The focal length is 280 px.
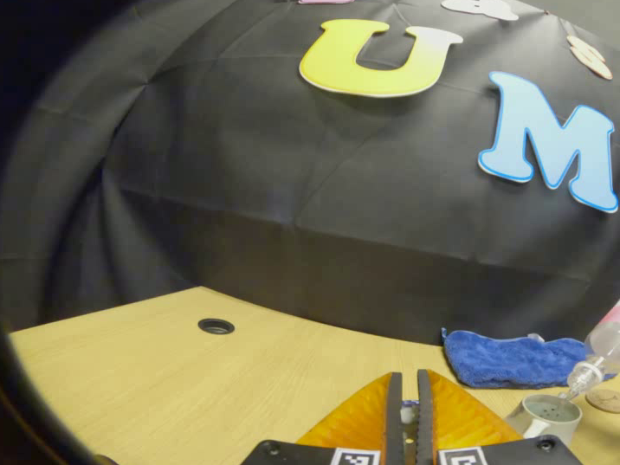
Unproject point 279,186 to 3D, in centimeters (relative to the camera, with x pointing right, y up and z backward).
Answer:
(-6.0, 9.4, -50.4)

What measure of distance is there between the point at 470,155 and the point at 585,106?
16.30 inches

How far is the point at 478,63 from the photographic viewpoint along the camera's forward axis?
45.7cm

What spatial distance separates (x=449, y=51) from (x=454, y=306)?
0.678 m

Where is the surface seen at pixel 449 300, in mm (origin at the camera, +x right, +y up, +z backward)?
(248, -142, -438)

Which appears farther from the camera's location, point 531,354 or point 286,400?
point 531,354

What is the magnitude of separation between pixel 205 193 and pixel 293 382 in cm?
42.2

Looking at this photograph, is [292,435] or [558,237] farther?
[558,237]

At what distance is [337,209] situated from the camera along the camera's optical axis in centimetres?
48.9

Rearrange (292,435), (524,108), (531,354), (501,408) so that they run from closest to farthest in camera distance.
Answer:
(292,435) → (501,408) → (531,354) → (524,108)

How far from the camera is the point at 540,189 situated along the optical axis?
0.396m

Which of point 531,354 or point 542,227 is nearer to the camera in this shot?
point 531,354

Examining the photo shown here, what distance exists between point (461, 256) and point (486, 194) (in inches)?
5.70

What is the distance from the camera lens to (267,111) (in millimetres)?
507

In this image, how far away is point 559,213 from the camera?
37.9cm

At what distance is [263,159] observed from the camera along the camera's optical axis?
0.508 meters

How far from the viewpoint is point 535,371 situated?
0.258 m

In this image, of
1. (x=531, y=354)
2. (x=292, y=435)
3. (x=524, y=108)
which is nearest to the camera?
(x=292, y=435)

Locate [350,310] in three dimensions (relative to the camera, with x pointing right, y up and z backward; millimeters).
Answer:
(69, -163, -489)

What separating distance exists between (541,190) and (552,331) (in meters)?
0.348

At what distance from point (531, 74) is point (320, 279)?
0.748 meters

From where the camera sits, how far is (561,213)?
0.378 m

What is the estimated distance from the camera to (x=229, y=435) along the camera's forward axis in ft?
0.538
